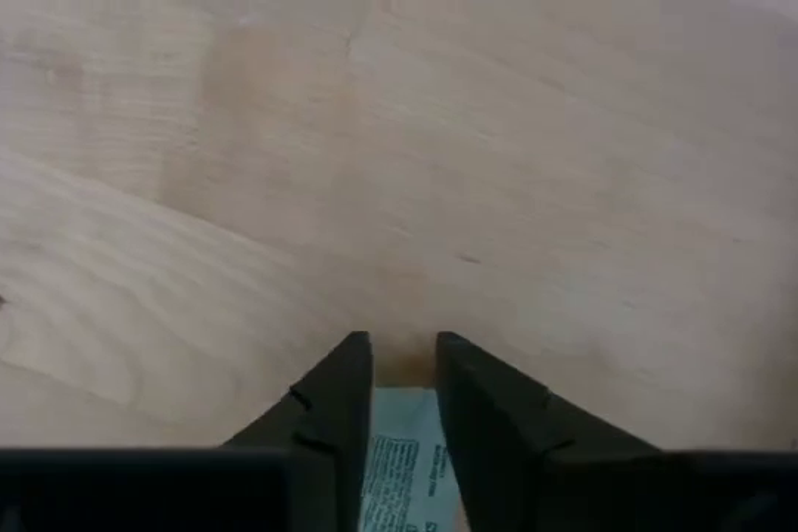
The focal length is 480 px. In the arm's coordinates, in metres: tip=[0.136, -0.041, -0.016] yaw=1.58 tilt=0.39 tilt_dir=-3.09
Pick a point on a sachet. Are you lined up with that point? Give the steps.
Sachet: pixel (399, 466)
Going straight down, the gripper lands at: (400, 353)
Error right in the image: about -0.001 m
Error up in the image: about -0.025 m
Image right, in the arm's axes = (cos(yaw), sin(yaw)) = (cos(1.58), sin(1.58)) = (-0.009, 1.000)
Image up, in the arm's axes = (-sin(yaw), cos(yaw)) = (-1.000, -0.009)
Move = error right * image right + error up * image up = -0.001 * (-0.009, 1.000) + (-0.025) * (-1.000, -0.009) = (0.025, -0.001) m
Goal = tip + move = (0.136, -0.041) + (0.025, -0.001) = (0.161, -0.042) m
Length of the move = sqrt(0.025^2 + (-0.001)^2) = 0.025 m
Lined up (within 0.02 m)? 0.025 >= 0.02, so no
